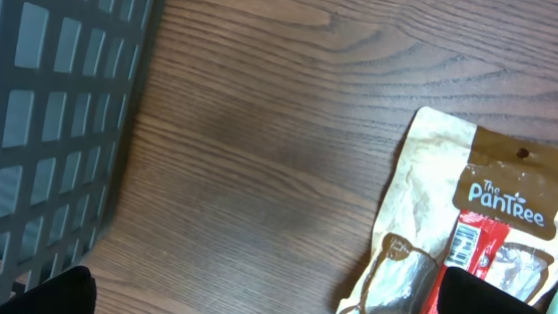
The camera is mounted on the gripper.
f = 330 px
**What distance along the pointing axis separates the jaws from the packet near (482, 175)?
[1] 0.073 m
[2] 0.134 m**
2

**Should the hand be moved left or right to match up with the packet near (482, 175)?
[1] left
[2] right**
2

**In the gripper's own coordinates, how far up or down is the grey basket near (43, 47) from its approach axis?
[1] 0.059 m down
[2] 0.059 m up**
2

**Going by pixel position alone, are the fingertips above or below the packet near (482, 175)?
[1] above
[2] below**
2

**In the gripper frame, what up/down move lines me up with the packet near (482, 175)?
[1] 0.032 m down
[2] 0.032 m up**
1

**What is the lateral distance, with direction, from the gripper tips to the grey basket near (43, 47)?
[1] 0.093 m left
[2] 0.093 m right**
1

